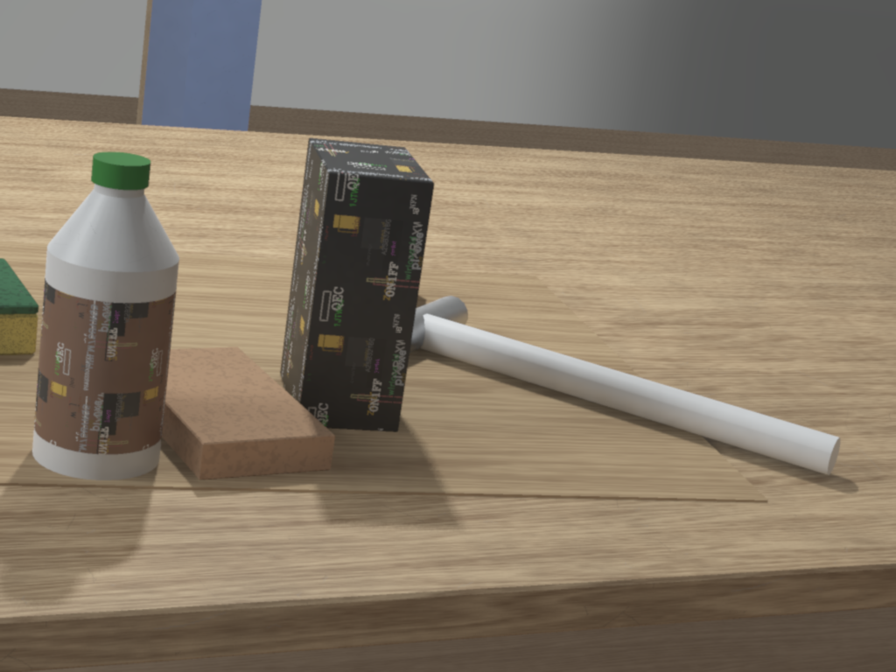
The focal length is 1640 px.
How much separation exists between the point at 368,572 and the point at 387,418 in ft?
0.623

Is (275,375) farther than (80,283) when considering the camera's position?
Yes

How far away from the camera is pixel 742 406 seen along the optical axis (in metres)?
1.155

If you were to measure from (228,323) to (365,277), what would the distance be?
218mm

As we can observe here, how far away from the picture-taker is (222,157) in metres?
1.653

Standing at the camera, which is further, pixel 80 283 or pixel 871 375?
pixel 871 375

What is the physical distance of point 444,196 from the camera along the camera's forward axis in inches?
64.35

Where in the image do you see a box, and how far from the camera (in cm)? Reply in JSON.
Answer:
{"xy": [238, 418], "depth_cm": 93.0}

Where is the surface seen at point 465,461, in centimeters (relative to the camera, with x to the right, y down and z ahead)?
(1.0, 7.5, 97.8)

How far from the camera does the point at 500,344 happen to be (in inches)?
44.38

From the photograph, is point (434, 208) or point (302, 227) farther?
point (434, 208)

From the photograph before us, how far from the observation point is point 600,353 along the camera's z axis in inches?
47.88

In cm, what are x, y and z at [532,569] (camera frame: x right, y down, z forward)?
(4.4, 12.2, 85.6)

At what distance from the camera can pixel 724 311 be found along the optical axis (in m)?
1.384

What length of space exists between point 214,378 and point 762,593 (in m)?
0.345

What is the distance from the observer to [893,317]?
144.6cm

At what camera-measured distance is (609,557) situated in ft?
2.898

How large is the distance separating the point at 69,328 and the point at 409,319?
0.217m
